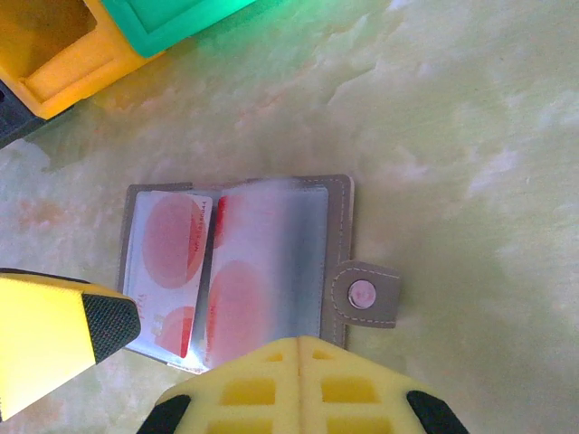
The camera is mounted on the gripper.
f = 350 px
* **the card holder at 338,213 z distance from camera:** 15.2 centimeters
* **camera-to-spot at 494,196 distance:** 12.7 centimeters
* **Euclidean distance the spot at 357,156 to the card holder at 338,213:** 2.8 centimeters
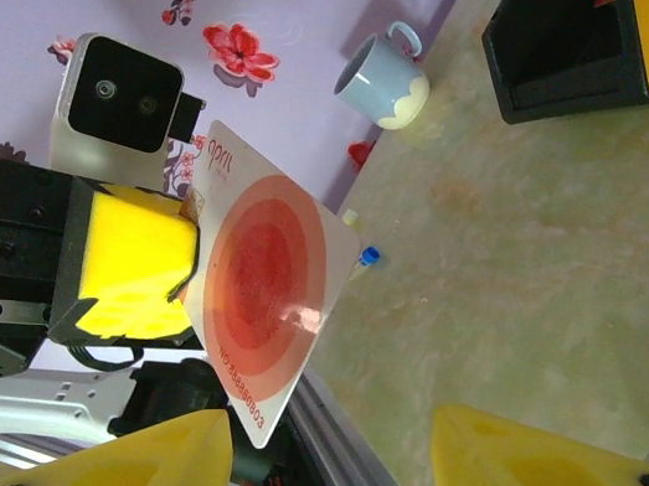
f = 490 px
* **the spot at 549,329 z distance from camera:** 27.1 centimeters
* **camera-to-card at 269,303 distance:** 11.1 centimeters
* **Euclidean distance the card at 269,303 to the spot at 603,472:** 7.0 centimeters
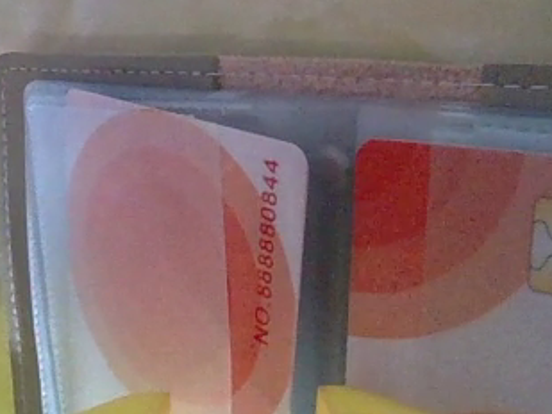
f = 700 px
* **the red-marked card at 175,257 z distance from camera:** 11.4 centimeters
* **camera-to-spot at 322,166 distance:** 9.7 centimeters
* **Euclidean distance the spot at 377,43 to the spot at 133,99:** 4.3 centimeters
